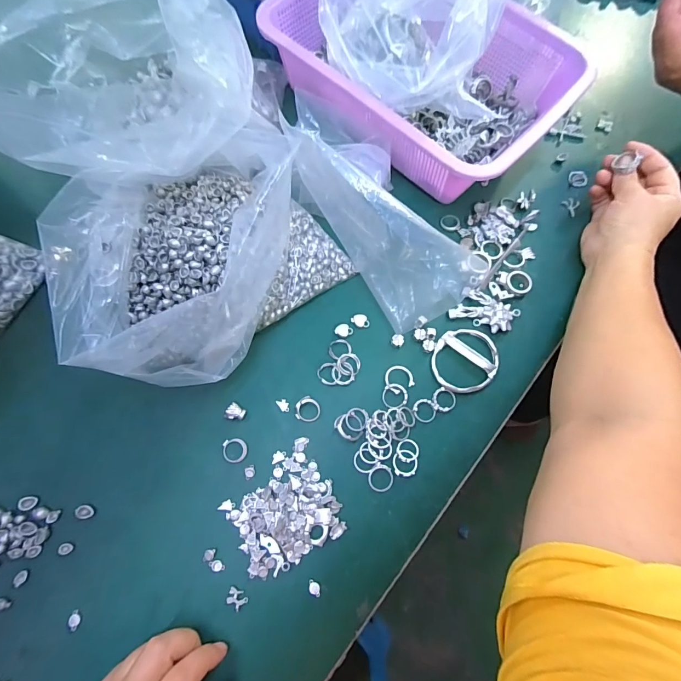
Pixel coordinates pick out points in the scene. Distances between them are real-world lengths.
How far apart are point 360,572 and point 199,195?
350 mm

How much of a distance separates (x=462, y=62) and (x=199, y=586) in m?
0.50

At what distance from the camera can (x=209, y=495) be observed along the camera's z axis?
306 mm

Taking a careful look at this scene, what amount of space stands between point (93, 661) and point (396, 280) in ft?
1.30

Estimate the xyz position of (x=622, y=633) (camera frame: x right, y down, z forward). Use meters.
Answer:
(0.114, 0.119, 0.149)

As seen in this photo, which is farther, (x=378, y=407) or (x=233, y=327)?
(x=378, y=407)

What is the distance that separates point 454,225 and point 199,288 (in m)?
0.28

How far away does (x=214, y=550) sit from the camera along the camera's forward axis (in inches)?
11.40

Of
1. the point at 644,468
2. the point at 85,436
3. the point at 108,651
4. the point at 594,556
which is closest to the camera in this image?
the point at 594,556

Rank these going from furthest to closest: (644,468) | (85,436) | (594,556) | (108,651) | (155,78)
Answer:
(155,78)
(85,436)
(108,651)
(644,468)
(594,556)

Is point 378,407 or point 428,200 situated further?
point 428,200

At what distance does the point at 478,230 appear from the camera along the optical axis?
1.342ft

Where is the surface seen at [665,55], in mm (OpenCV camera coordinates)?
(330, -289, 404)

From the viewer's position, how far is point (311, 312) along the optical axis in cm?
36.7

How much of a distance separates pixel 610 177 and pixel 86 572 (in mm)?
598

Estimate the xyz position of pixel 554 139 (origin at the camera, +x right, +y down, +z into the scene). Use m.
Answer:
(0.257, -0.240, 0.468)

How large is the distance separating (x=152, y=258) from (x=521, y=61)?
0.45 metres

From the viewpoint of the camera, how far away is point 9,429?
12.56 inches

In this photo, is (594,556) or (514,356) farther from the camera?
(514,356)

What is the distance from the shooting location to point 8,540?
28.1 centimetres

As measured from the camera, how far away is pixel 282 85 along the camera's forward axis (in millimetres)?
456

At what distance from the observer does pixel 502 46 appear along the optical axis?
43.2 cm

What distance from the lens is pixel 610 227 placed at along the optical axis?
372 mm
